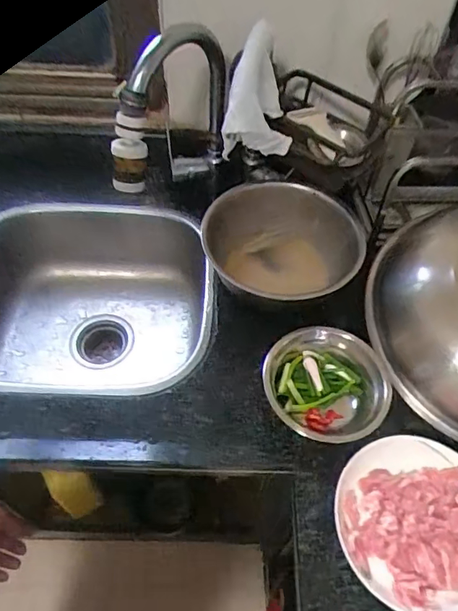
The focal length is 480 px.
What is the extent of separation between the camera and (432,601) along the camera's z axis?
0.490 m

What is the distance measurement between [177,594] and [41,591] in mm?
336

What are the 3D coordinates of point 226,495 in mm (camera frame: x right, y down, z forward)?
(-7, 504, 1283)

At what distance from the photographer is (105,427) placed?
1.985 ft

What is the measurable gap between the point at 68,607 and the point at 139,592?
174 millimetres

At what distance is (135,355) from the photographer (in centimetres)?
86.5

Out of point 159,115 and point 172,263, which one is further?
point 172,263

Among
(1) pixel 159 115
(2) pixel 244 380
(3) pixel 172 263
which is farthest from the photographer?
(3) pixel 172 263

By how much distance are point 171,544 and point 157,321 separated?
707 millimetres

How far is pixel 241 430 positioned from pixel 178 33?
49.3 centimetres

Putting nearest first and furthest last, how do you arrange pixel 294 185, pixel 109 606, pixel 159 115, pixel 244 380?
pixel 244 380 < pixel 294 185 < pixel 159 115 < pixel 109 606

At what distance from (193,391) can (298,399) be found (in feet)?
0.455

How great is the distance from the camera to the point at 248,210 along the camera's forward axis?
30.67 inches

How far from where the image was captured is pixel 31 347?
2.727 feet

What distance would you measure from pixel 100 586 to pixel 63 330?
752mm

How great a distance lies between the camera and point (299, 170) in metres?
0.800

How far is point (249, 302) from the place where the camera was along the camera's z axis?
0.738 metres

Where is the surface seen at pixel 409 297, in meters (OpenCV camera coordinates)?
(0.256, -0.011, 0.682)

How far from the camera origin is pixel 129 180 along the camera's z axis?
63.1 cm

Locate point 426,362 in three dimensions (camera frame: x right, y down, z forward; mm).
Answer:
(253, 74, 619)

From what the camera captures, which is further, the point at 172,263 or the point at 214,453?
the point at 172,263

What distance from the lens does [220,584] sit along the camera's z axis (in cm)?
122.6

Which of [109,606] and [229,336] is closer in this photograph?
[229,336]
